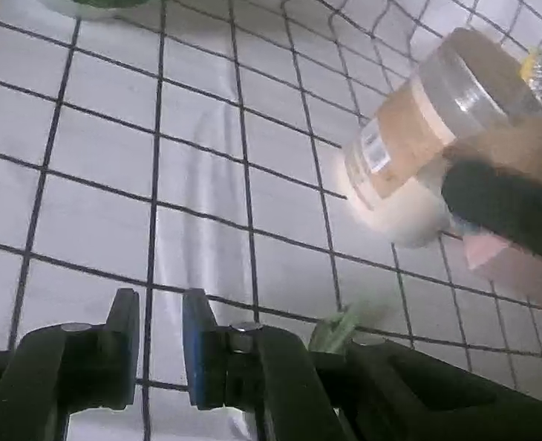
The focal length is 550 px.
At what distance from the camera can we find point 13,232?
0.604 ft

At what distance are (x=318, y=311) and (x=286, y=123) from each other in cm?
11.4

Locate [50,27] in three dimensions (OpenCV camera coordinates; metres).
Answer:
(-0.107, -0.096, 0.249)

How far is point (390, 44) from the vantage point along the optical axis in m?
0.47

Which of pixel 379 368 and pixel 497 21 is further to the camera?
pixel 497 21

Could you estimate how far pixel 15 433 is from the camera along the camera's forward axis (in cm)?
6.3

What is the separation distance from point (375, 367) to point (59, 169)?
0.16 meters

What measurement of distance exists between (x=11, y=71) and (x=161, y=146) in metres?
0.08

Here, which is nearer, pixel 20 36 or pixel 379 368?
pixel 379 368

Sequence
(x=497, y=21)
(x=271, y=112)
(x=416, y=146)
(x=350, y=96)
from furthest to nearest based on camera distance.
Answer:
(x=497, y=21)
(x=350, y=96)
(x=271, y=112)
(x=416, y=146)

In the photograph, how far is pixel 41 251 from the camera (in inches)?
7.35

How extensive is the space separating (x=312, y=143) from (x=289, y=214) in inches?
2.46

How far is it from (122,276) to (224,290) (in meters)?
0.04

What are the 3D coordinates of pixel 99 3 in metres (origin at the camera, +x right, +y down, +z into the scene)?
(-0.081, -0.106, 0.247)

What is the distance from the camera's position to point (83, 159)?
8.62 inches

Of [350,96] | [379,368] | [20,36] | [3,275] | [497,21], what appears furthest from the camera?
[497,21]

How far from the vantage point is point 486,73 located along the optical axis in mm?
250

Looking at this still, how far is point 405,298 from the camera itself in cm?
29.0

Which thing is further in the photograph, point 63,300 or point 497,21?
point 497,21

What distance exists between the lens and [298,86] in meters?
0.34

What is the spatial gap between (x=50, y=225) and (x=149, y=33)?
14.2 cm

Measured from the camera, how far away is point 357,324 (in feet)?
0.85

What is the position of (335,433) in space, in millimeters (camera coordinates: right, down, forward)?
(9, 28, 71)
